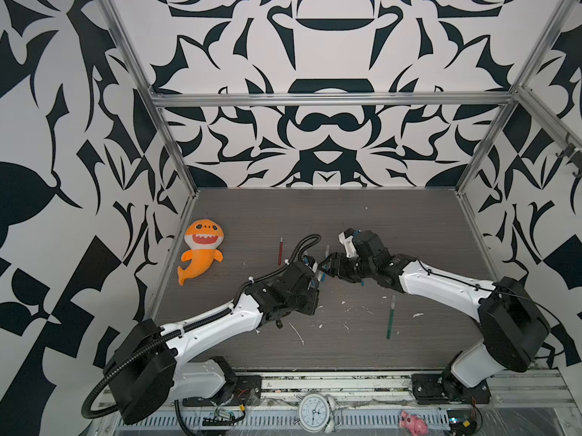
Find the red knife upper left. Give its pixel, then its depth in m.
(279, 256), 1.012 m
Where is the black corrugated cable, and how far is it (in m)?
(230, 308), 0.520 m
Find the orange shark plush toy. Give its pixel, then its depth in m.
(203, 237), 0.966 m
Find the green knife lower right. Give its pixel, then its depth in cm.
(392, 310), 89.4 cm
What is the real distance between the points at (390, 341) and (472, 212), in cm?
70.3
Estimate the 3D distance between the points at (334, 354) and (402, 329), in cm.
22.1
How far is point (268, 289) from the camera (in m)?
0.611
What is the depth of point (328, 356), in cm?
82.1
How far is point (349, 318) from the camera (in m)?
0.883
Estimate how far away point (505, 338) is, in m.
0.443
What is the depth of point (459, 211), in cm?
119.5
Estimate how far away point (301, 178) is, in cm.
123.1
